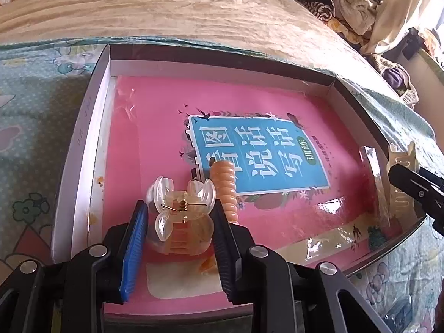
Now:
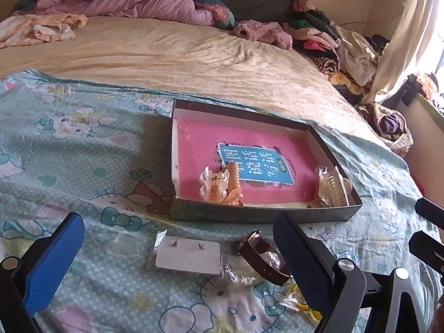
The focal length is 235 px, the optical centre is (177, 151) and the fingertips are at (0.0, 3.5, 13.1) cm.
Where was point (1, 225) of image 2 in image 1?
out of view
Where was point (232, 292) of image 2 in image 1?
out of view
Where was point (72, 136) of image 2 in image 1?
out of view
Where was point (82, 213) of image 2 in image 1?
out of view
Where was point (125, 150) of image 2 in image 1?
[5, 157]
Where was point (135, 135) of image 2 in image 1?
[33, 122]
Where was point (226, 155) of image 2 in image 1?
[205, 140]
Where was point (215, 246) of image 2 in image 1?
out of view
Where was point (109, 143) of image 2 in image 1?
out of view
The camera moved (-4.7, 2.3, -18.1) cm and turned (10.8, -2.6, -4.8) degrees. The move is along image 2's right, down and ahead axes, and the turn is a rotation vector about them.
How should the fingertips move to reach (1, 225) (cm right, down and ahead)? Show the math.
Match in image 1: out of view, so can't triangulate
Depth ≈ 19.3 cm
Right of the camera ≈ -19.2 cm
Down from the camera ≈ 8.0 cm
Offset = (right, down, depth) - fingertips = (-19.2, 8.0, 19.3) - (0.0, 3.5, 13.1) = (-19.2, 4.5, 6.2) cm
Between the fingers? no
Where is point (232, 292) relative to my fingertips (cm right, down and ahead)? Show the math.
Match in image 1: out of view, so can't triangulate
Depth ≈ 20.2 cm
Right of the camera ≈ 5.6 cm
Down from the camera ≈ 14.2 cm
Offset = (right, down, depth) - fingertips = (5.6, 14.2, 20.2) - (0.0, 3.5, 13.1) = (5.6, 10.7, 7.1) cm
Between the fingers? no
